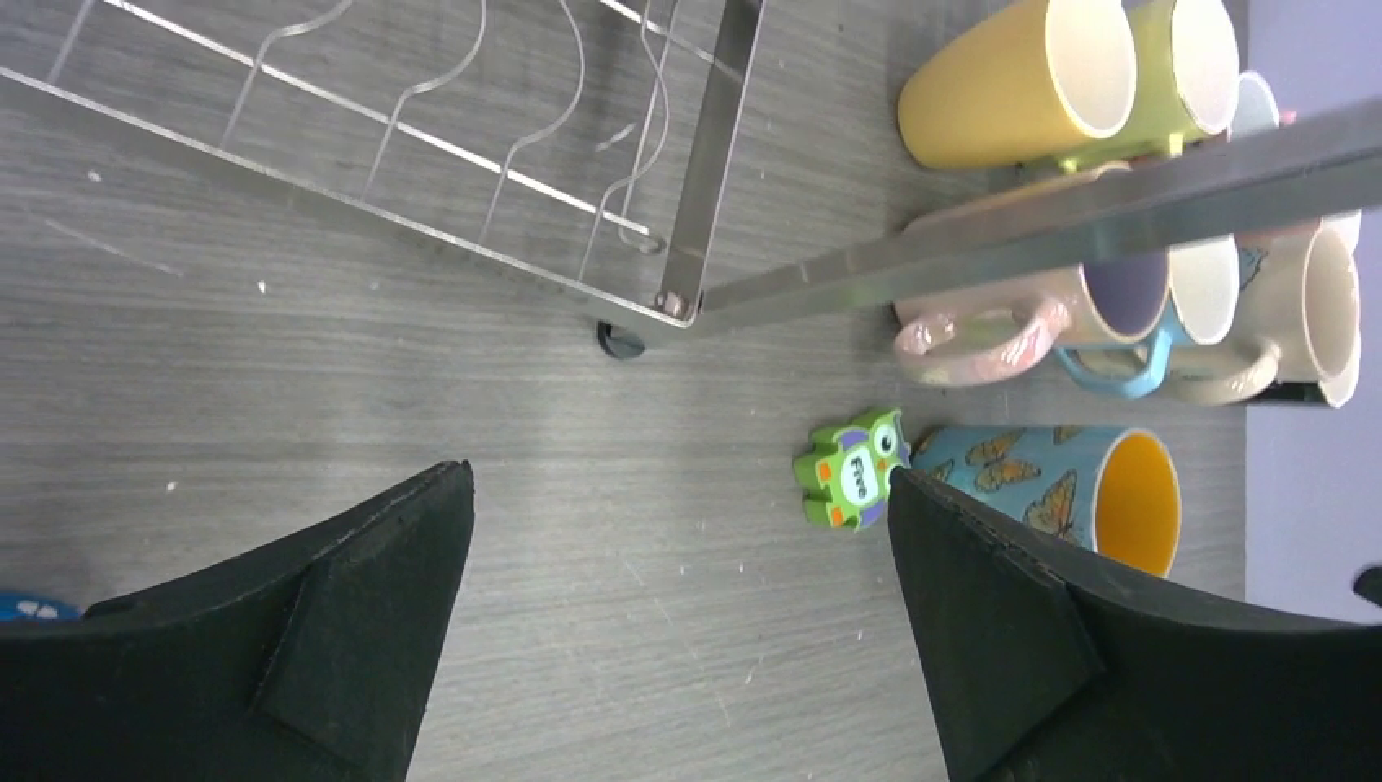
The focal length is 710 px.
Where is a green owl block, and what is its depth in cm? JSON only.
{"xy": [851, 460], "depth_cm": 36.9}
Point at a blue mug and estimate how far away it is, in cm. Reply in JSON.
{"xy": [1201, 302], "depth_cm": 38.9}
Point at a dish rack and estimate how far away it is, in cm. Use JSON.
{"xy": [510, 137], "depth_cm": 29.5}
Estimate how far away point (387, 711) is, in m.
0.11
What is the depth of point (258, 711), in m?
0.08
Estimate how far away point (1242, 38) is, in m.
0.69
